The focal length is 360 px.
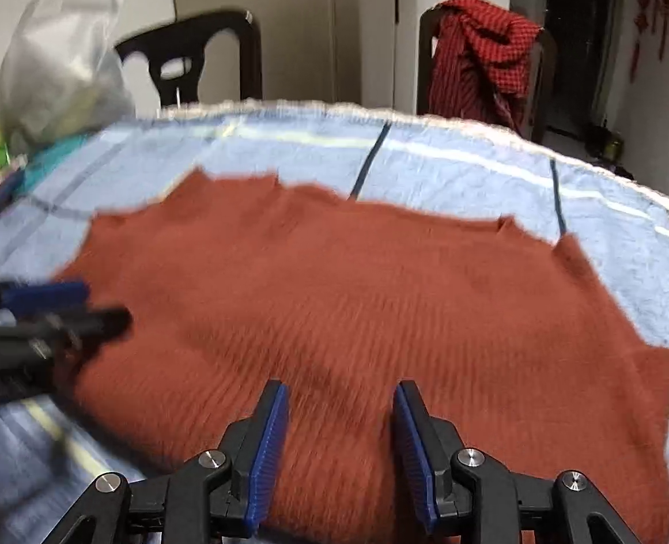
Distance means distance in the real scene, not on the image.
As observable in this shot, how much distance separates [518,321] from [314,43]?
3.068 ft

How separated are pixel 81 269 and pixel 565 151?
3.018 metres

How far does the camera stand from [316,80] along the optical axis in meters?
0.892

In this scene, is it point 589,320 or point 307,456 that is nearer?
point 307,456

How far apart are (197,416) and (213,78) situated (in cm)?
74.8

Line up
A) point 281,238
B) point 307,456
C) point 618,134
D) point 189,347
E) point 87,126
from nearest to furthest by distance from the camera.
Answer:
point 307,456
point 189,347
point 281,238
point 87,126
point 618,134

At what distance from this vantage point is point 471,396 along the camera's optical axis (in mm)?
128

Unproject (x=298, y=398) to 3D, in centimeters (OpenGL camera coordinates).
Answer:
(-1.3, -4.6, -12.5)

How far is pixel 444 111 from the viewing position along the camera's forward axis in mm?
895

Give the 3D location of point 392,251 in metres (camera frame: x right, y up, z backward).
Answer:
(0.034, 0.012, -0.209)

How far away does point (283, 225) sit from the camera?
232 millimetres

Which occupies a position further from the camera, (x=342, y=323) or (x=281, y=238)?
(x=281, y=238)

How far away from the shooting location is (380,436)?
11.2 centimetres

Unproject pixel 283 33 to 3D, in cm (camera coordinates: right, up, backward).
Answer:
(-14.2, 66.9, -82.3)

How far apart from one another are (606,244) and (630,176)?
2545mm

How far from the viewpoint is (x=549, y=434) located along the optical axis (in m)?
0.110

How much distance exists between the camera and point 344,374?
0.129 metres

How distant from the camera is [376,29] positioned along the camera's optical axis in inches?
34.00

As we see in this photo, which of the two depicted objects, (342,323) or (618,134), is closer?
(342,323)

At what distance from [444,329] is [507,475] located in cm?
9.6

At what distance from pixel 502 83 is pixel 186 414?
0.993m

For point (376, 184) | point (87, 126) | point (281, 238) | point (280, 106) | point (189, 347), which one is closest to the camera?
point (189, 347)

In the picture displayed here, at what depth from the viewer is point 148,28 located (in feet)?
1.818
